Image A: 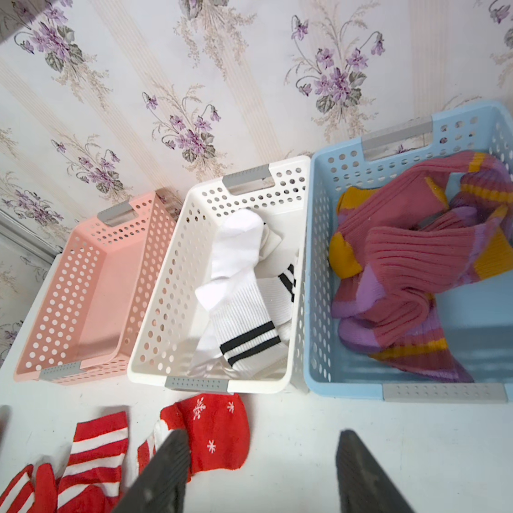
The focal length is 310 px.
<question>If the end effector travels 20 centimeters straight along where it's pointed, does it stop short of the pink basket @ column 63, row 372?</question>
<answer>Yes.</answer>
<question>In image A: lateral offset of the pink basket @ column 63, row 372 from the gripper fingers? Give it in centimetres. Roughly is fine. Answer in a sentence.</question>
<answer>Measured sideways from the fingers, the position of the pink basket @ column 63, row 372 is 27 centimeters to the left.</answer>
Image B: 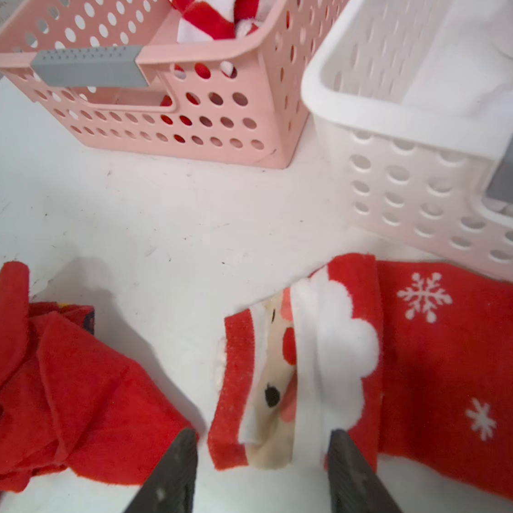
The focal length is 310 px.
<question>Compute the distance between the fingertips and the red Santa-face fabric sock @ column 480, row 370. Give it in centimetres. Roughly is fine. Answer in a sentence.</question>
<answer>The gap from the gripper tips to the red Santa-face fabric sock @ column 480, row 370 is around 9 centimeters.</answer>
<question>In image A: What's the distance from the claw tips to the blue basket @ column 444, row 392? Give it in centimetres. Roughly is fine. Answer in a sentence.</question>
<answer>The blue basket @ column 444, row 392 lies roughly 19 centimeters from the fingertips.</answer>
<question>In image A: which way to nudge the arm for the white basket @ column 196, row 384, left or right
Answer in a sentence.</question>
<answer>With the gripper as reference, the white basket @ column 196, row 384 sits to the left.</answer>
